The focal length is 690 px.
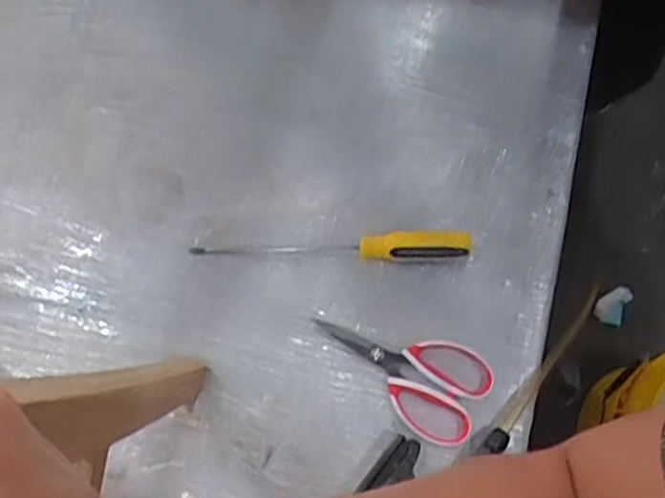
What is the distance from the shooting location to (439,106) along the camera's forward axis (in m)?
0.73

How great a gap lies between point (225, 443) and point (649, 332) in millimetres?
986

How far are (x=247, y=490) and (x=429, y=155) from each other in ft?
1.26

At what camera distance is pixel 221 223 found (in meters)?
0.73

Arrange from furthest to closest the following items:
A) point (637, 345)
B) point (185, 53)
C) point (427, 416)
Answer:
1. point (637, 345)
2. point (185, 53)
3. point (427, 416)

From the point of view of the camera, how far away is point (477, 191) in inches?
29.35

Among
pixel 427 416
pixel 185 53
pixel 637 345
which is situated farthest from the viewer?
pixel 637 345

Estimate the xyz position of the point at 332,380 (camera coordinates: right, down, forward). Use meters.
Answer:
(0.000, 0.133, 0.701)

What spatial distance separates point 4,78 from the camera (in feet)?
2.53

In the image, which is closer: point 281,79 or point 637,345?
point 281,79

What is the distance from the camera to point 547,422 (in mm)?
1288

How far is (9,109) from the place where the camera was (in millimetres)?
766

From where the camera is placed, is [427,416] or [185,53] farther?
[185,53]

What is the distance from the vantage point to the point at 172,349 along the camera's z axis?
70.6cm

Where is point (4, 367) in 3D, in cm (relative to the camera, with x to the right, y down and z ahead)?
(-33.7, 12.2, 70.9)

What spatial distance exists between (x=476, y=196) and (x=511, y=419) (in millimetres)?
235

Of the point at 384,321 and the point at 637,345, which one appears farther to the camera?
the point at 637,345

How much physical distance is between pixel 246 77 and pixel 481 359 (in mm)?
400

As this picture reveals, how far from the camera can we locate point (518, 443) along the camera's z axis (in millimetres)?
688

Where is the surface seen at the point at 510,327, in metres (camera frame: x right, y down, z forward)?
(0.185, 0.082, 0.717)

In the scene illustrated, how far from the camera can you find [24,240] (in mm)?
735

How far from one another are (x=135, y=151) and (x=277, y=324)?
9.56 inches

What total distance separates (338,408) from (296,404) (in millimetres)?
43
